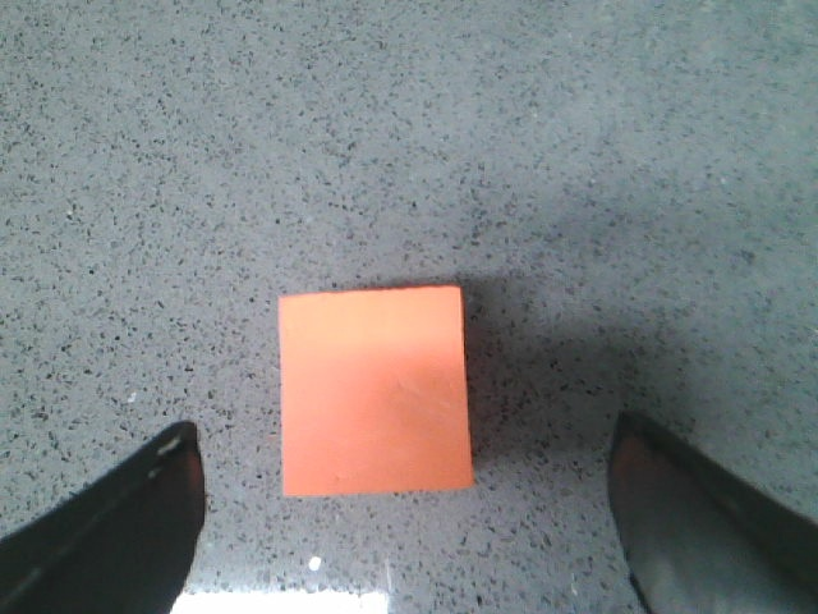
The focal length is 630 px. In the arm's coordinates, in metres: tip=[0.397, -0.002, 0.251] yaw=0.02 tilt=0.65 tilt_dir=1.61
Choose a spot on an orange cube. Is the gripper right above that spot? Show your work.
Orange cube: pixel (373, 363)
Going straight down, the gripper lands at: (425, 471)
Offset right in the image ≈ -0.015 m
Offset up in the image ≈ 0.032 m
Image right, in the arm's axes = (cos(yaw), sin(yaw)) = (cos(0.02), sin(0.02)) = (1.000, 0.020)
Image up, in the arm's axes = (-sin(yaw), cos(yaw)) = (-0.020, 1.000)
Move = offset right × image right + offset up × image up = -0.015 × (1.000, 0.020) + 0.032 × (-0.020, 1.000) = (-0.016, 0.032) m
Target = tip + move = (0.397, -0.002) + (-0.016, 0.032) = (0.381, 0.030) m
Length of the move = √((-0.016)² + 0.032²) = 0.036 m
Lined up (within 0.02 m)? 0.036 ≥ 0.02, so no
